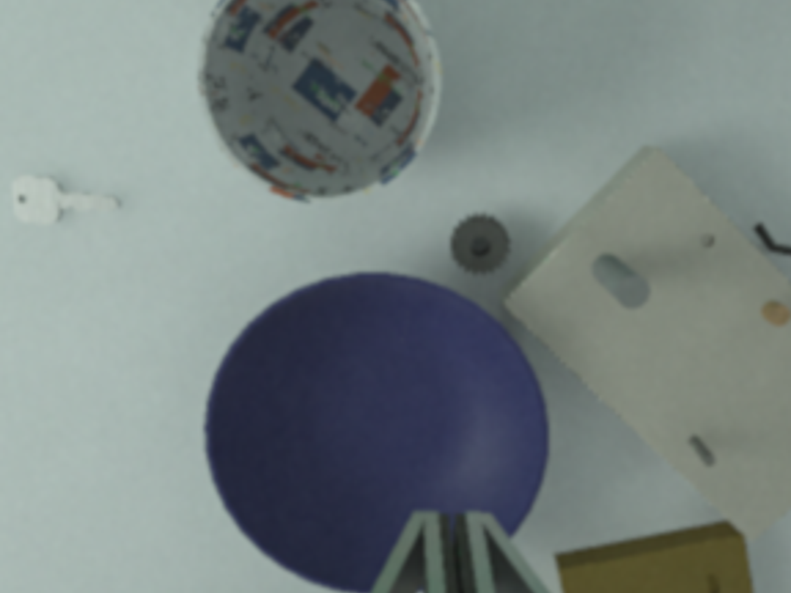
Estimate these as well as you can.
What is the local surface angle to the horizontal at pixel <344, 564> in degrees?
59 degrees.
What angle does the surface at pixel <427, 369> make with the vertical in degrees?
87 degrees.
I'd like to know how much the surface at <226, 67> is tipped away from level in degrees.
85 degrees.
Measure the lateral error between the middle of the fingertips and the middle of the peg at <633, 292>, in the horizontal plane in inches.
3.0 inches.
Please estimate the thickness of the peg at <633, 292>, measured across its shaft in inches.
0.5 inches.
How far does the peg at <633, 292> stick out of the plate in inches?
2.1 inches.
